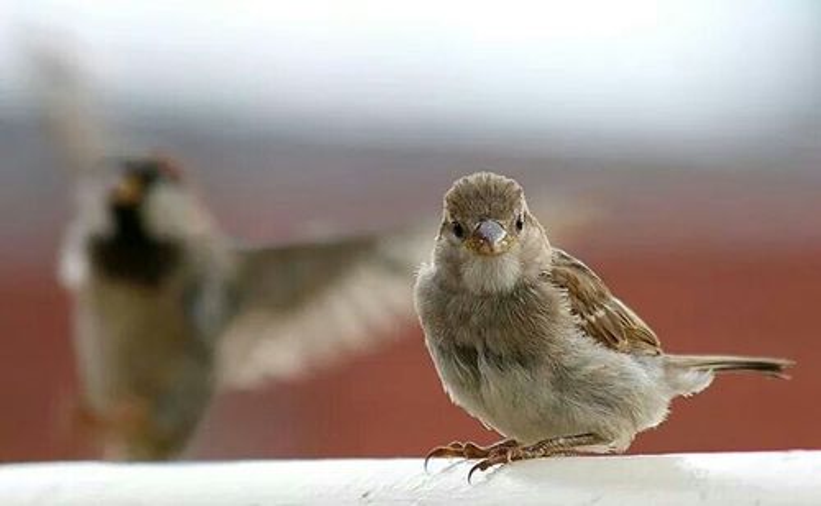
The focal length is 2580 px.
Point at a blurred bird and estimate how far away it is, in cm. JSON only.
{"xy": [199, 289], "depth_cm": 80.1}
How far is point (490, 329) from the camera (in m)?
0.555
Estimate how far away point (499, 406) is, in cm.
54.5
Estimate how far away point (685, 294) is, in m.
1.083
